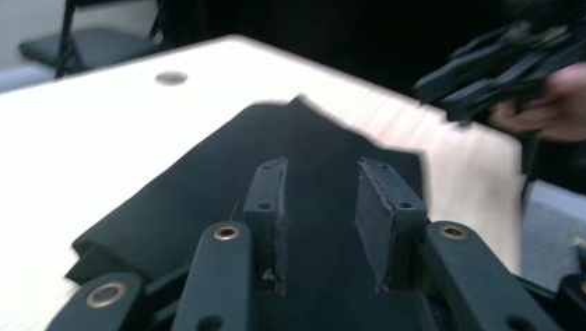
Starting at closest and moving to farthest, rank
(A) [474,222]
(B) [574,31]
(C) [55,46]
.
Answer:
(B) [574,31] < (A) [474,222] < (C) [55,46]

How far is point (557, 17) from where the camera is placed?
9.41 inches

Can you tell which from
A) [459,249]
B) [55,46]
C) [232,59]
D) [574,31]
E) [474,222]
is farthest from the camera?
[55,46]

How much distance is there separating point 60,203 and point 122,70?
30.7 centimetres

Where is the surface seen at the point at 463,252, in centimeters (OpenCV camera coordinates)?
(3.5, 1.8, 6.1)

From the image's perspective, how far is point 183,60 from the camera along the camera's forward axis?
1.885ft

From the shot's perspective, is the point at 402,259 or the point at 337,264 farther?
the point at 337,264

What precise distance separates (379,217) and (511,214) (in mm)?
374

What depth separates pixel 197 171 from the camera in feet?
1.09

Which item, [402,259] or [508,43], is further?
[508,43]

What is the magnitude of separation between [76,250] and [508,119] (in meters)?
0.39

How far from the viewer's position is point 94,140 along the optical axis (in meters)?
0.35

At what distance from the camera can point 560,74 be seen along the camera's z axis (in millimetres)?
233

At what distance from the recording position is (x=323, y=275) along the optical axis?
0.26m

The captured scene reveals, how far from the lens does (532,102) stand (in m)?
0.25

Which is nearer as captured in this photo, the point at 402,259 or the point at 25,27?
the point at 402,259

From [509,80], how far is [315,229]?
0.20 m

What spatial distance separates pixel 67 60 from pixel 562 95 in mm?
1216

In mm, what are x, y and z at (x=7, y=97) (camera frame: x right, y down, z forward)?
(-372, -90, 395)

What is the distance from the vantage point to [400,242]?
7.5cm

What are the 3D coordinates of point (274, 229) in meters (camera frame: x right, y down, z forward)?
(-0.004, 0.016, 0.074)

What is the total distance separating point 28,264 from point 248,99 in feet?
1.13

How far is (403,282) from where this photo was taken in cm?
7.8
